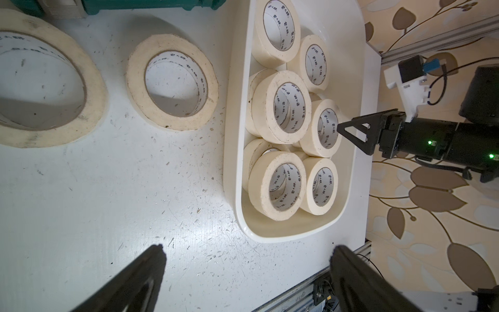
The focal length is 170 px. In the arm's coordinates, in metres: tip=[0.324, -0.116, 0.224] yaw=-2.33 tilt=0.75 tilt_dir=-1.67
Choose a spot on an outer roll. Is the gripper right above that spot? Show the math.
Outer roll: pixel (276, 186)
Going straight down, the gripper lands at: (167, 186)
Error right in the image: about 0.195 m
Error up in the image: about -0.020 m
Image right, in the arm's axes = (cos(yaw), sin(yaw)) = (cos(-2.33), sin(-2.33)) = (-0.688, -0.725)
Image up, in the arm's axes = (-sin(yaw), cos(yaw)) = (0.725, -0.688)
Move = error right * image right + error up * image up = 0.195 * (-0.688, -0.725) + (-0.020) * (0.725, -0.688) = (-0.149, -0.128) m
Target = tip + move = (0.324, -0.116) + (-0.149, -0.128) = (0.175, -0.244) m
Length of the move = sqrt((-0.149)^2 + (-0.128)^2) = 0.196 m
Lined up (within 0.02 m)? 0.196 >= 0.02, so no
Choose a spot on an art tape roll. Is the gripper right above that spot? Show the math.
Art tape roll: pixel (281, 105)
Going straight down, the gripper lands at: (167, 186)
Error right in the image: about 0.212 m
Error up in the image: about 0.134 m
Image right, in the arm's axes = (cos(yaw), sin(yaw)) = (cos(-2.33), sin(-2.33)) = (-0.688, -0.725)
Image up, in the arm's axes = (-sin(yaw), cos(yaw)) = (0.725, -0.688)
Move = error right * image right + error up * image up = 0.212 * (-0.688, -0.725) + 0.134 * (0.725, -0.688) = (-0.049, -0.246) m
Target = tip + move = (0.324, -0.116) + (-0.049, -0.246) = (0.275, -0.362) m
Length of the move = sqrt((-0.049)^2 + (-0.246)^2) = 0.251 m
Lined up (within 0.02 m)? 0.251 >= 0.02, so no
